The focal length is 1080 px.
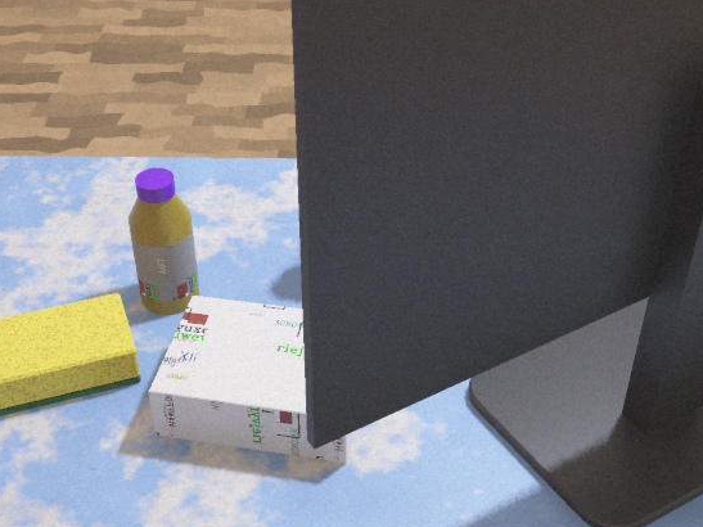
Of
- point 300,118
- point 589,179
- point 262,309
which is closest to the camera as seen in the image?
point 300,118

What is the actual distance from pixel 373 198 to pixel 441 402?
0.315 meters

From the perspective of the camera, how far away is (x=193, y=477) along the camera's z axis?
74.9 cm

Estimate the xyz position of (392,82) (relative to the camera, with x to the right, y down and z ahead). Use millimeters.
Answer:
(19, -82, 493)

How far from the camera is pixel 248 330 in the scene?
79.9 centimetres

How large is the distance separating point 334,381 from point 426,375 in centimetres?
6.8

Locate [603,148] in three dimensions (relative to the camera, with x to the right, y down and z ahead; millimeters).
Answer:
(140, -64, 604)

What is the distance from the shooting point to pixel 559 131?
57.6cm

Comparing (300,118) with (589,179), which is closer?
(300,118)

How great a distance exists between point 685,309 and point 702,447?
0.397 ft

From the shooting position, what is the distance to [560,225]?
62.2 cm

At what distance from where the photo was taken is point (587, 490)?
28.73 inches

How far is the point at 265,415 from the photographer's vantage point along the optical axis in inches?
29.27

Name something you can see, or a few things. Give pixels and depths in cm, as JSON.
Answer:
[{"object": "box", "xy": [238, 381], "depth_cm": 75.8}, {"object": "monitor", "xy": [567, 206], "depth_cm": 61.5}, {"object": "sponge", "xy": [57, 354], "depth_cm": 79.5}, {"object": "bottle", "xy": [162, 244], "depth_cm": 83.6}]

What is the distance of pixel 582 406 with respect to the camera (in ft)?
2.591

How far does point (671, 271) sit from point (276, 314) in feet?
0.950

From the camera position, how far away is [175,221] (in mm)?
833
